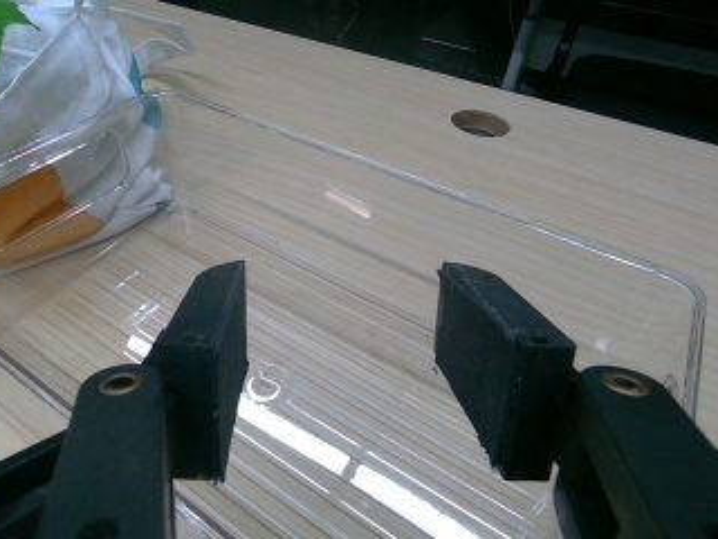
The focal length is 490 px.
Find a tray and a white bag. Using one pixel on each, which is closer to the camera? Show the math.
Tray: pixel (360, 461), depth ≈ 19.6 cm
White bag: pixel (66, 77), depth ≈ 22.7 cm
Compare the depths: 19.6 < 22.7
Closer: tray
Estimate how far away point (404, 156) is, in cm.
37.0
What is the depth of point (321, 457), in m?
0.197
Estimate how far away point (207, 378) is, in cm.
7.2
